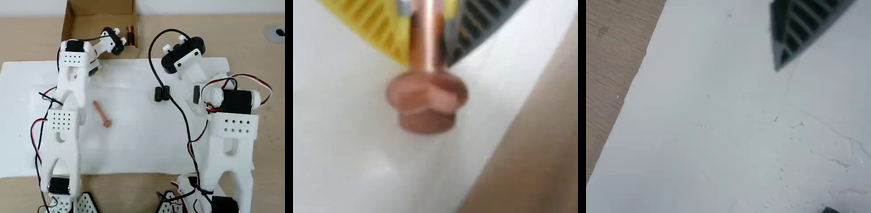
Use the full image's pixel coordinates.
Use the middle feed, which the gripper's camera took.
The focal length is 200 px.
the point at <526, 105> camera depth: 12.5 cm.
